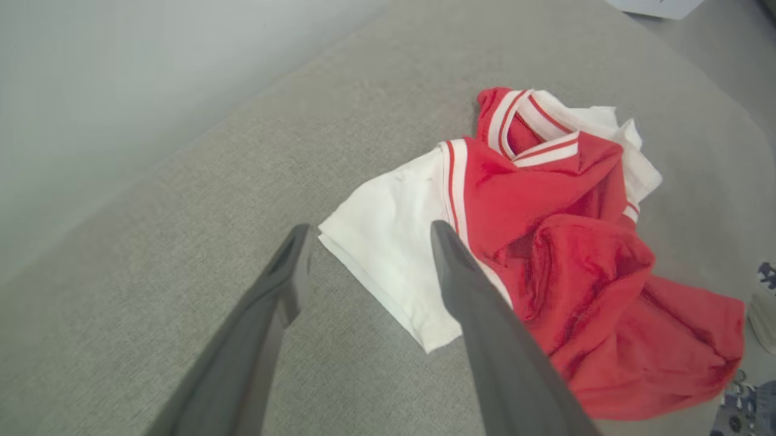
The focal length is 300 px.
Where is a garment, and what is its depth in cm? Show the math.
Location: (537, 186)
Edge pixels: (446, 142), (657, 414)
Size in the image = √((657 - 446)² + (414 - 142)²) = 344 px
True size ≈ 26.5 cm
Depth = focal length · true size / size in the image = 300 · 26.5 / 344 = 23.1 cm
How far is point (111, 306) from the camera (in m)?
0.201
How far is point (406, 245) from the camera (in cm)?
21.4
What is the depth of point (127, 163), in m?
0.359
